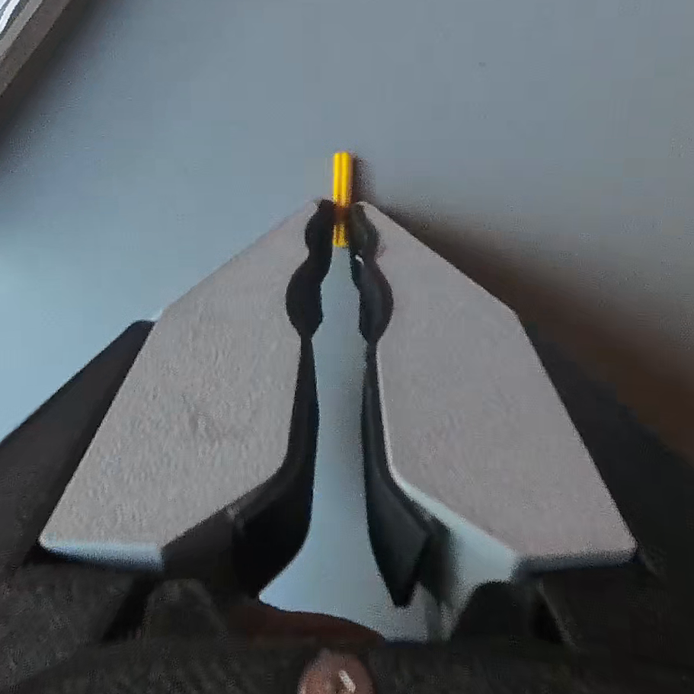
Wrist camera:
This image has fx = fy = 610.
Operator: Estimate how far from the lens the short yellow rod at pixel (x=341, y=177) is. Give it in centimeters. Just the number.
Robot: 14.7
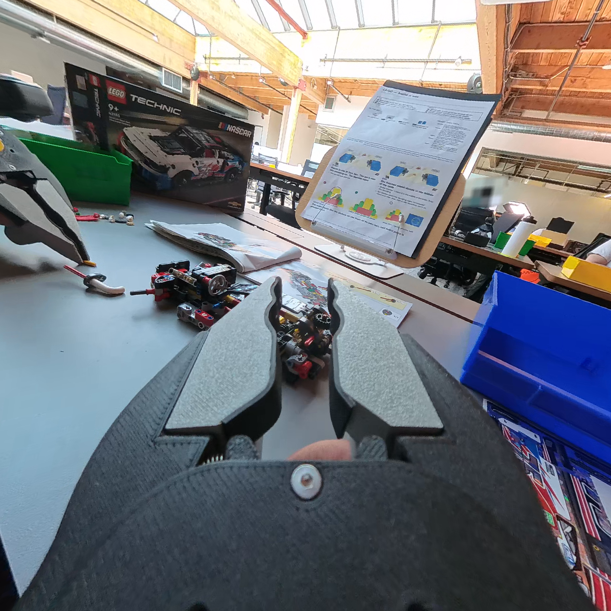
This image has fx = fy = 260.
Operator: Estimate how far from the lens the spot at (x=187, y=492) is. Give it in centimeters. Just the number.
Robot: 4.8
